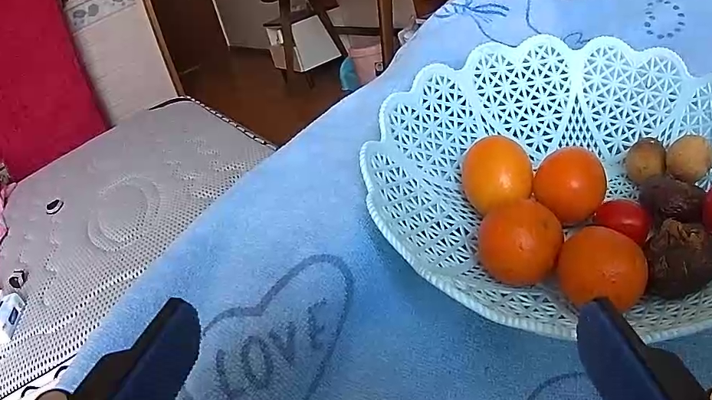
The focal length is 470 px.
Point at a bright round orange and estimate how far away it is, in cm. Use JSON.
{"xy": [519, 234], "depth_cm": 18.9}
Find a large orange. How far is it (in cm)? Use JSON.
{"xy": [497, 175], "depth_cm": 22.5}
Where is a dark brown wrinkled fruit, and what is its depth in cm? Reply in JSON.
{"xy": [685, 255], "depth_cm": 16.5}
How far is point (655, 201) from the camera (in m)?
0.199
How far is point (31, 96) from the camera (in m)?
2.415
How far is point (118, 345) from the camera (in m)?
0.150
